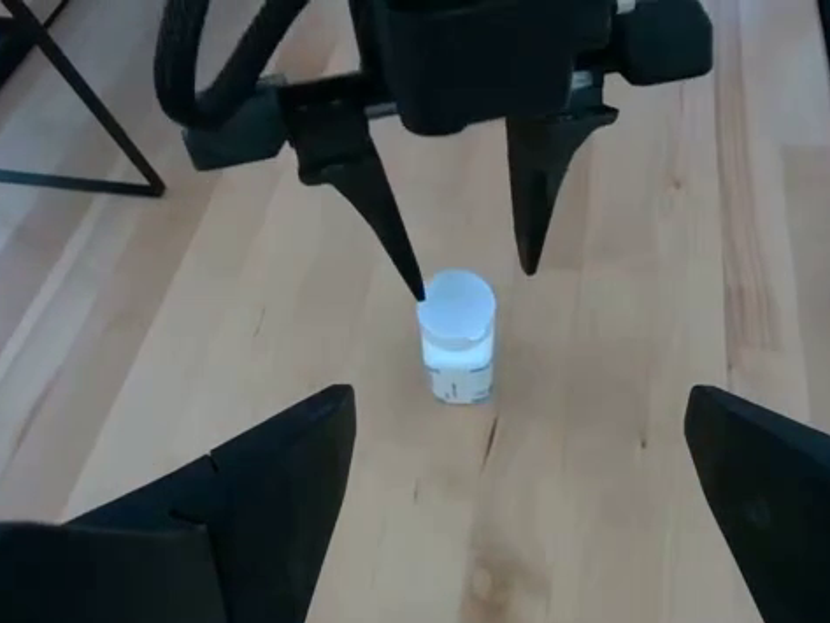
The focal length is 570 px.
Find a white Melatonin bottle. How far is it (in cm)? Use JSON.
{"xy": [460, 337], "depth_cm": 27.8}
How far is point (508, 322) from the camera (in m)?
0.372
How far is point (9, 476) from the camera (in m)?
0.339
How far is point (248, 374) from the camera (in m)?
0.364
